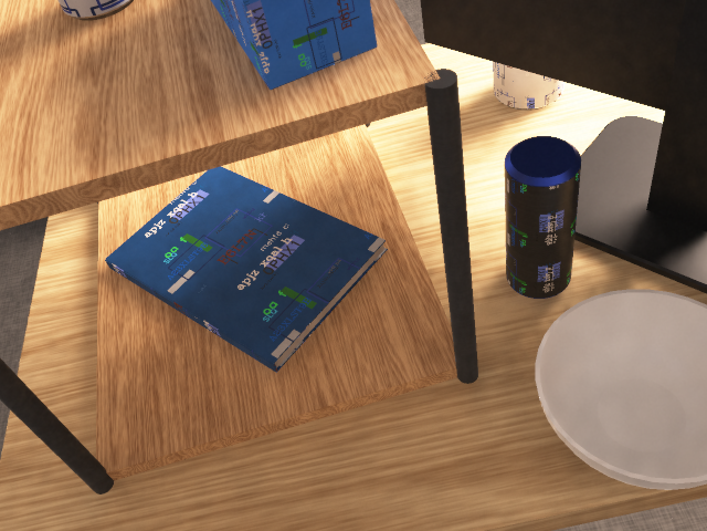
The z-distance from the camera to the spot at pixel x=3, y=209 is 35.4 centimeters.
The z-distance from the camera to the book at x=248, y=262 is 64.4 centimeters.
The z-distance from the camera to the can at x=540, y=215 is 52.0 centimeters.
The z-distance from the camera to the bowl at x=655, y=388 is 52.3 centimeters.
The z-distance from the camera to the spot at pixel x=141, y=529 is 52.2 centimeters.
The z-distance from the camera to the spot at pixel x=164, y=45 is 42.8 centimeters.
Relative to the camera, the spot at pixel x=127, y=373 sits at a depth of 60.0 centimeters.
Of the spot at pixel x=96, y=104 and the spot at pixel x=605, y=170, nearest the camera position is the spot at pixel x=96, y=104.
